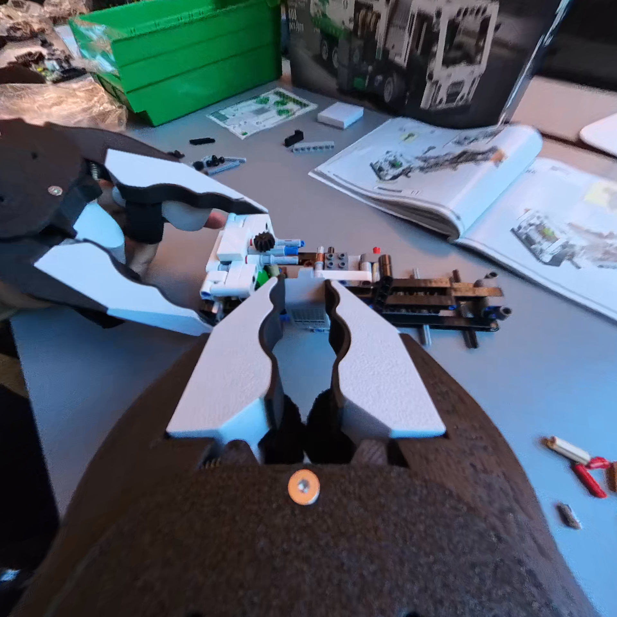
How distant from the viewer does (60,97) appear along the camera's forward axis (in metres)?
0.457

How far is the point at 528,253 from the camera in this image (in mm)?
224

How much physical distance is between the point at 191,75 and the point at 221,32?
0.244 feet

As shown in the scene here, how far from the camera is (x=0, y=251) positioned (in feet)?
0.420

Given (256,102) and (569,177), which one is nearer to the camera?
(569,177)

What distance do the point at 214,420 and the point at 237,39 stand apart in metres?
0.576

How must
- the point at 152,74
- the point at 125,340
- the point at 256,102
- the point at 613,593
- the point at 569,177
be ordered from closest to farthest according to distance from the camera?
the point at 613,593, the point at 125,340, the point at 569,177, the point at 152,74, the point at 256,102

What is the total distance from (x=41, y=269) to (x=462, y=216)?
0.299 metres

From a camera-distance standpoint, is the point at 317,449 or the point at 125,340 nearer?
the point at 317,449

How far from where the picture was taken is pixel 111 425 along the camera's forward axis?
0.581ft

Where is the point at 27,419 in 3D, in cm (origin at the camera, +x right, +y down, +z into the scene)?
(-20.7, 8.2, 19.1)

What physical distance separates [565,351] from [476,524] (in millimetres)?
204

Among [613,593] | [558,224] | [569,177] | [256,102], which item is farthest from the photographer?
[256,102]

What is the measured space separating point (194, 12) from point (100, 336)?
65.7 cm

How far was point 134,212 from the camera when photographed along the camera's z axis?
175 millimetres

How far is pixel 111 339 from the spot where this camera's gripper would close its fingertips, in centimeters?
17.6

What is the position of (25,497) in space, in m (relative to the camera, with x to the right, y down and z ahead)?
(-0.175, 0.117, 0.160)

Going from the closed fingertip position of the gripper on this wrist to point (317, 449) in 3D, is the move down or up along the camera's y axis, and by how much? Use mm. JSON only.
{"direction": "down", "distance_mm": 101}

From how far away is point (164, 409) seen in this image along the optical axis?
0.068m

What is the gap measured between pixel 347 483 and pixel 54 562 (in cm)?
5.2

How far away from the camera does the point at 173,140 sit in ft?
1.278

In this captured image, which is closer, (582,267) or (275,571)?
(275,571)

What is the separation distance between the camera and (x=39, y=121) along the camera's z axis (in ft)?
1.316

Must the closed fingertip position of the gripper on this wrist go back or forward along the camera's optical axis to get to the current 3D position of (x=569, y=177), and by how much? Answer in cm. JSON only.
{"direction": "forward", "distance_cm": 12.2}

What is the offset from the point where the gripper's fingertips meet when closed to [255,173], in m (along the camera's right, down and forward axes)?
(-0.066, -0.156, 0.176)

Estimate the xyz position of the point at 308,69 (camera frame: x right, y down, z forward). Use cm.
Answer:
(0.1, -39.5, 42.9)

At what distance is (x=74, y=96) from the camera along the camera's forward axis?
0.462m
